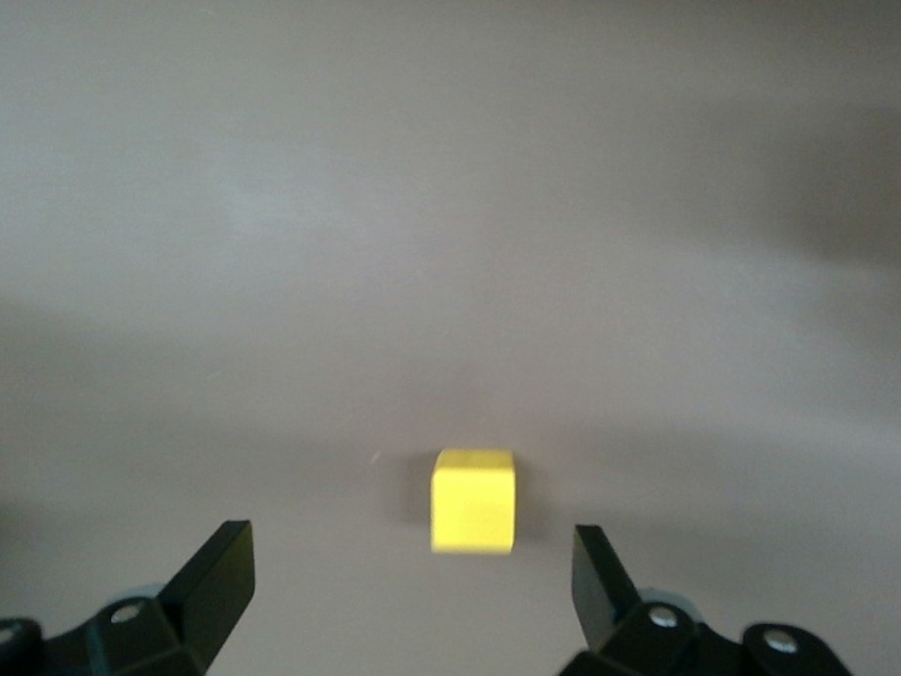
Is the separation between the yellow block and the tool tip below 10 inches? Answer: yes
